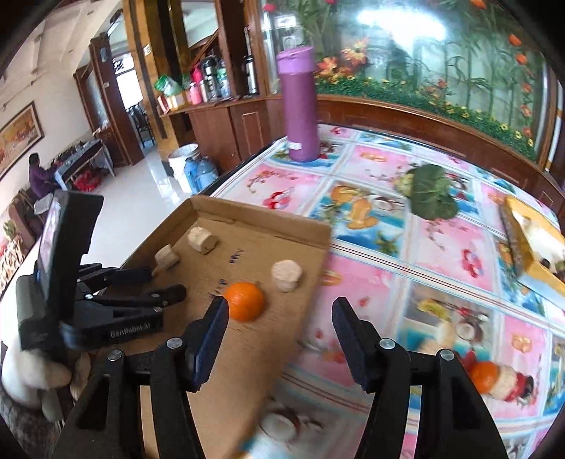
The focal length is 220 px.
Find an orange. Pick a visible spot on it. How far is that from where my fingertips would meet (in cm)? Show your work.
Where the fingertips would meet: at (281, 303), depth ≈ 12.9 cm
Orange: at (246, 300), depth ≈ 18.1 cm
Ahead = object depth − fingertip depth = 18.1 − 12.9 = 5.2 cm
Right of the fingertips ≈ -3.0 cm
Down from the fingertips ≈ 1.2 cm
Straight-line distance = √(ahead² + right² + down²) = √(5.2² + (-3.0)² + 1.2²) = 6.1 cm
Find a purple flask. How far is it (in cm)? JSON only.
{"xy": [297, 66], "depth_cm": 25.9}
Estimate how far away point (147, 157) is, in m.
2.87
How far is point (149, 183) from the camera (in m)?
2.17
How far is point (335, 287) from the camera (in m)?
0.21
